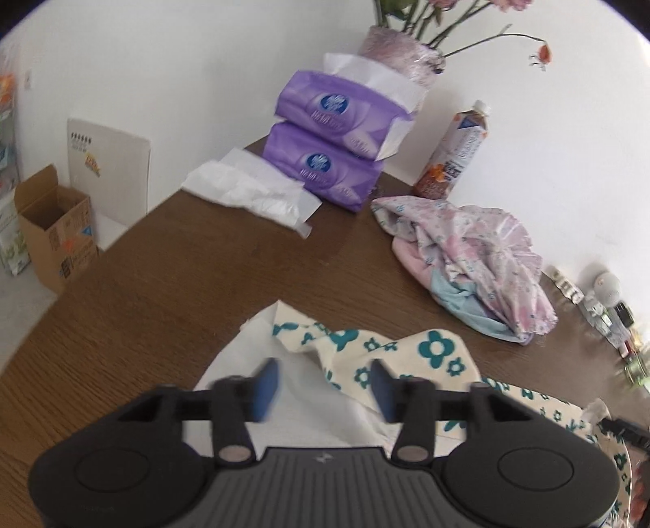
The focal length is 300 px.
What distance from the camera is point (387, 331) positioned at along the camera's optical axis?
9.94 inches

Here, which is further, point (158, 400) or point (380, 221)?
point (380, 221)

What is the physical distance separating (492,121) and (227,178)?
46.2 cm

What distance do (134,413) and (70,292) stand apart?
159mm

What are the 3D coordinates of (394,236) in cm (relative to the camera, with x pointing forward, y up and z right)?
(36.0, 7.1, 8.5)

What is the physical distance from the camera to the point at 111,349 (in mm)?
153

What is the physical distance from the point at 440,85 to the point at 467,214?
0.28 m

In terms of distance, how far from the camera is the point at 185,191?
0.906 ft

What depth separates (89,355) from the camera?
0.470 feet

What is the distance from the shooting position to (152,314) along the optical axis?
0.18 meters

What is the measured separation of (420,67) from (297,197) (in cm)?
26.3

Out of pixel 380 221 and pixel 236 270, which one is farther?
pixel 380 221

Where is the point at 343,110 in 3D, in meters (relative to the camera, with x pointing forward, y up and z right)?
(0.270, 0.189, 0.020)

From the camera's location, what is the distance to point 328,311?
0.24 meters

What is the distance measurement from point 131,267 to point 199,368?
0.326ft

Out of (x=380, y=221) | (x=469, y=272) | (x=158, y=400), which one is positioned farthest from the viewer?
(x=380, y=221)

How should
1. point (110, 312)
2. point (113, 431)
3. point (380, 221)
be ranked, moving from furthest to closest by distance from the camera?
1. point (380, 221)
2. point (110, 312)
3. point (113, 431)

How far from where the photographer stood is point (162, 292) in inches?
7.67

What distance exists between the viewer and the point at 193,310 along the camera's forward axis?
7.74 inches

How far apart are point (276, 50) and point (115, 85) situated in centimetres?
46.7

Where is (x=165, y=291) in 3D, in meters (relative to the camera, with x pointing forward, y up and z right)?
(0.197, 0.002, -0.115)

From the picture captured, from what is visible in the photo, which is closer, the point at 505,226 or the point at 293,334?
the point at 293,334

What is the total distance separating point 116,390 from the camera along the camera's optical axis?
0.458ft
